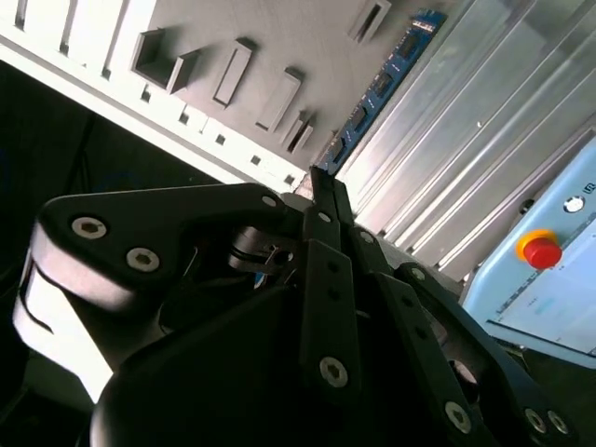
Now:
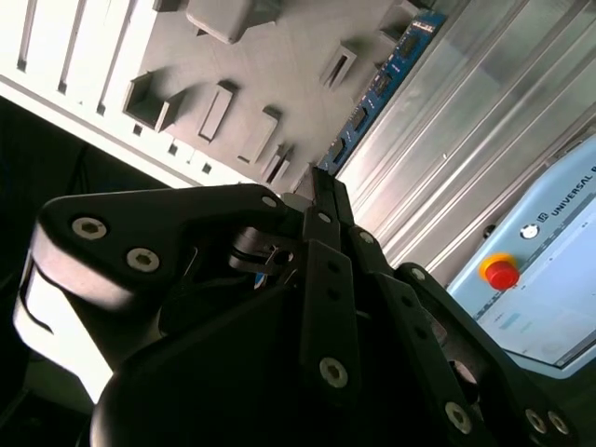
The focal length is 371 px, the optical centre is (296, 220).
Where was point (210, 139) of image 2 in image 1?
[226, 103]
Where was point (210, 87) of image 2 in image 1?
[228, 44]
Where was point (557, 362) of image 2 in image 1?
[592, 351]
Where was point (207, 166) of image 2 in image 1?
[220, 137]
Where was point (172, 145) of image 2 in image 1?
[183, 114]
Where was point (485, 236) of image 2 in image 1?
[522, 211]
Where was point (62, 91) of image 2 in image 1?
[64, 53]
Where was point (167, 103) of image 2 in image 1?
[180, 59]
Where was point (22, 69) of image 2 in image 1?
[20, 27]
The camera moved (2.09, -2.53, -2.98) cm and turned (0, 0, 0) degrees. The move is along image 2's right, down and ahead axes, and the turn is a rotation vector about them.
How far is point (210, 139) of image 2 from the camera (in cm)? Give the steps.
In image 1: (226, 103)
Lens distortion: small
Without the rotation = (226, 103) rotated by (0, 0, 0) degrees = (226, 103)
Shift in y = 103 - 139 = -36 px
Pixels from centre = 103 - 220 = -117 px
Depth = (focal length · move down - pixels from centre · move ahead) / shift = (371 · (-2.53) - (-117) · (-2.98)) / (-36) = (-938.63 - 348.66) / (-36) = -1287.29 / (-36) = 35.8 cm
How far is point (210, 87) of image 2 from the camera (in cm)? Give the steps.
In image 1: (228, 44)
Lens distortion: small
Without the rotation = (228, 44) rotated by (0, 0, 0) degrees = (228, 44)
Shift in y = 44 - 87 = -43 px
Pixels from centre = 44 - 220 = -176 px
Depth = (focal length · move down - pixels from centre · move ahead) / shift = (371 · (-2.53) - (-176) · (-2.98)) / (-43) = (-938.63 - 524.48) / (-43) = -1463.11 / (-43) = 34.0 cm
